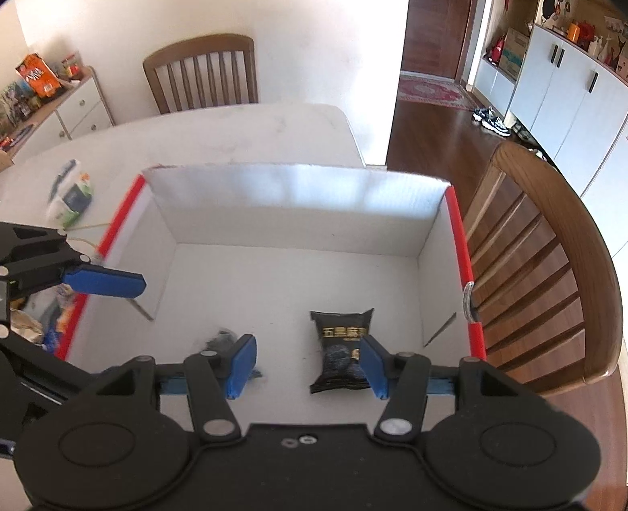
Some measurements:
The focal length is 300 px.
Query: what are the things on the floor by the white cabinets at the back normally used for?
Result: wearing on your feet
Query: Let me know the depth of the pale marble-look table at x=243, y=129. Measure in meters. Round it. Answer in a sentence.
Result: It's roughly 0.46 m from the lens.
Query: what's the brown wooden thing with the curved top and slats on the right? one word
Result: chair
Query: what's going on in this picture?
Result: a black gripper with blue-tipped fingers is held over an open white box with a small black packet in it, on a pale table in a home with wooden chairs.
